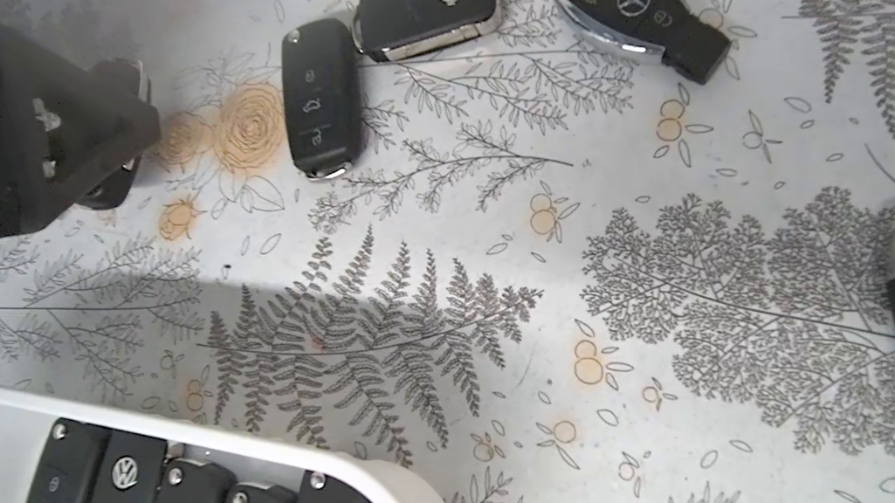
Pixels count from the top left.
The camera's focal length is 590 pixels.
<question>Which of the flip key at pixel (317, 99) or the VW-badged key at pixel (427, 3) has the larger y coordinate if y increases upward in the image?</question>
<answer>the VW-badged key</answer>
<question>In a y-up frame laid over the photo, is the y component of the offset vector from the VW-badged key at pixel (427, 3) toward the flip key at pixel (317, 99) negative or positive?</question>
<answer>negative</answer>
